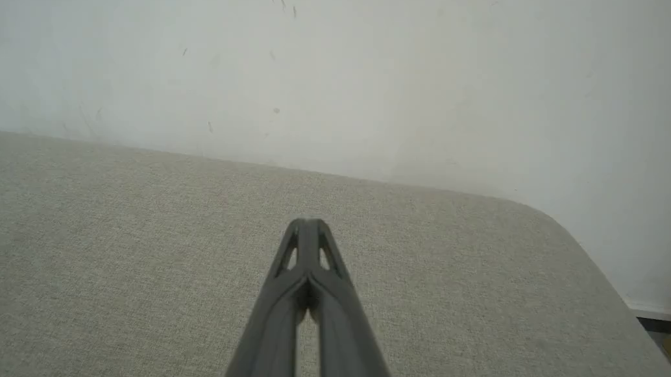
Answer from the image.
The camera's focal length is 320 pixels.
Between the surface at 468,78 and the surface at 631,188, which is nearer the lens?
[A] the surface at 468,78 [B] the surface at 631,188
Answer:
A
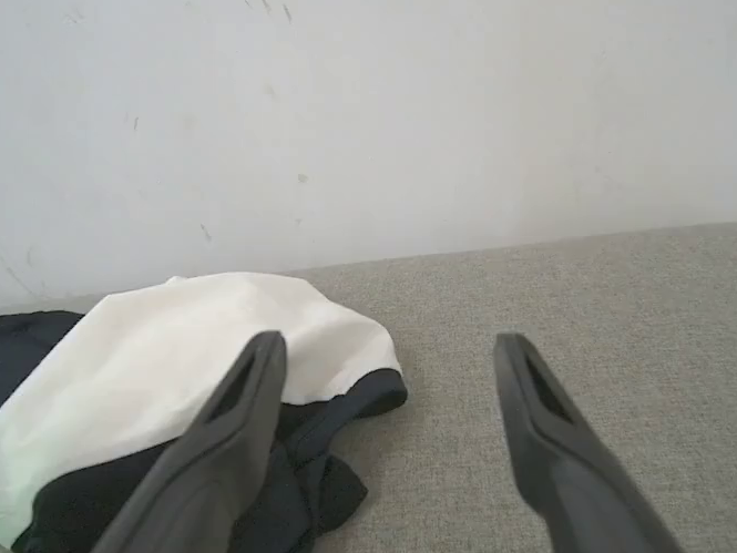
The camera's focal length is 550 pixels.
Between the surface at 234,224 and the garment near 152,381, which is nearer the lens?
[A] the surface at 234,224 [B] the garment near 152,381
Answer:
B
